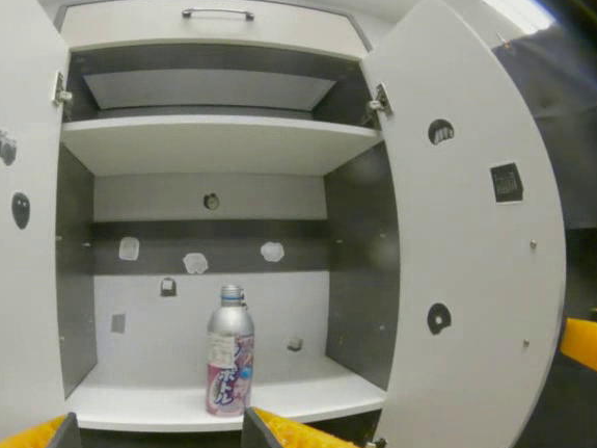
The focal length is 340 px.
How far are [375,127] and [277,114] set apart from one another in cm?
27.3

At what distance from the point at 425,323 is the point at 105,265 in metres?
0.55

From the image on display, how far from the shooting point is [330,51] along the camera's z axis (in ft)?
1.66

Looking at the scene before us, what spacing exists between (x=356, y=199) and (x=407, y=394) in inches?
14.74

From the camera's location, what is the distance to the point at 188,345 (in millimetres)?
574

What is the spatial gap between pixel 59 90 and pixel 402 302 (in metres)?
0.56

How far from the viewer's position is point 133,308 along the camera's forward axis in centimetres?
54.7

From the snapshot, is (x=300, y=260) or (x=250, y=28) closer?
(x=250, y=28)

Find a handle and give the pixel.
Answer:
[217,12]

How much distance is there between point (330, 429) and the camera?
0.53 meters

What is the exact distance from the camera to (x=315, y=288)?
2.276 feet

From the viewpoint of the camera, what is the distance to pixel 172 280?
0.59 m

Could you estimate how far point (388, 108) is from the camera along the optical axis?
1.574ft

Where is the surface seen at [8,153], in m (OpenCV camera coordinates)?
(-0.236, -0.084, 0.201)

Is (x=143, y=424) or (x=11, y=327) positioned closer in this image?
(x=11, y=327)

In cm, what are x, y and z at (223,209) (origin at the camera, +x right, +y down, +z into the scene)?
(-14.8, -3.3, 65.1)

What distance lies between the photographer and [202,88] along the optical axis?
580mm

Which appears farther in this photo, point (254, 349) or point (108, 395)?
point (254, 349)

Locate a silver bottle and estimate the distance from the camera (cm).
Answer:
[228, 350], 37.3 cm
